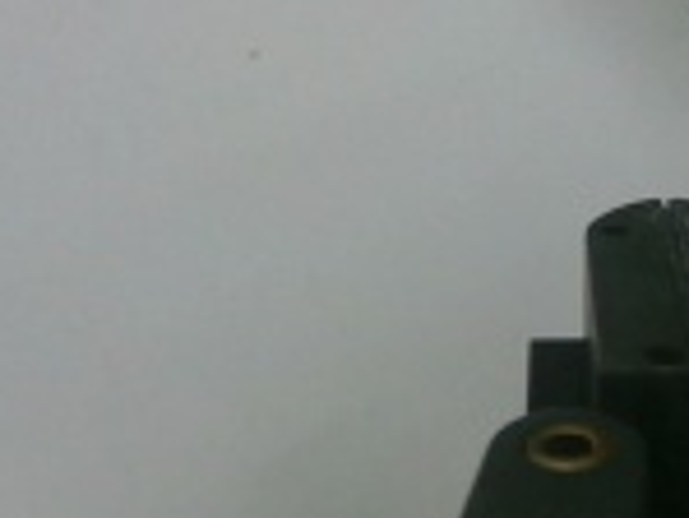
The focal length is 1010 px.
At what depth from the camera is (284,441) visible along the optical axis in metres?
0.18

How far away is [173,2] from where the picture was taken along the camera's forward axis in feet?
0.90

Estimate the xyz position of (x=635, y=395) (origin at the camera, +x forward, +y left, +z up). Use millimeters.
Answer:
(75, -22, -11)

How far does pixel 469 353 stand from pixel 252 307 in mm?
45

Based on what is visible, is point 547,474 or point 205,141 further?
point 205,141

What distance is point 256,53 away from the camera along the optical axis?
25.3 cm

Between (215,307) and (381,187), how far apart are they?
0.136 feet

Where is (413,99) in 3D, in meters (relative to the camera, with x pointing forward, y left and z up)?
(0.231, -0.016, 0.036)

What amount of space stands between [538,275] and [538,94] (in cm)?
5.1

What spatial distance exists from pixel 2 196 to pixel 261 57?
2.53 inches

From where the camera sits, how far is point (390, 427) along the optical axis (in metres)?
0.18

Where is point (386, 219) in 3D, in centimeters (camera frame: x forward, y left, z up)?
(21.1, -0.9, 0.8)

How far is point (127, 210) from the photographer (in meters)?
0.23

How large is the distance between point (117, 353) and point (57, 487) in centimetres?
2.7

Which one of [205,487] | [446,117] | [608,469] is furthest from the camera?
[446,117]

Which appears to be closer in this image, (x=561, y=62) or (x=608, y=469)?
(x=608, y=469)

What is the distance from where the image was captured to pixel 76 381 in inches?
8.08

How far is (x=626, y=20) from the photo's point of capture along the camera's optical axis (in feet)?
0.76

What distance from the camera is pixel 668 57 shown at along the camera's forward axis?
22.0 cm

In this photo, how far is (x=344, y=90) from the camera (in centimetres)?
23.8

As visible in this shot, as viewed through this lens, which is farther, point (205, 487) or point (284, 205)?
point (284, 205)

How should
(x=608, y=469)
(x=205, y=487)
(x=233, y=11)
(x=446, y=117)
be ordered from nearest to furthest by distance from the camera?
(x=608, y=469), (x=205, y=487), (x=446, y=117), (x=233, y=11)

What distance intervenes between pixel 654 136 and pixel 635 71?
0.068ft
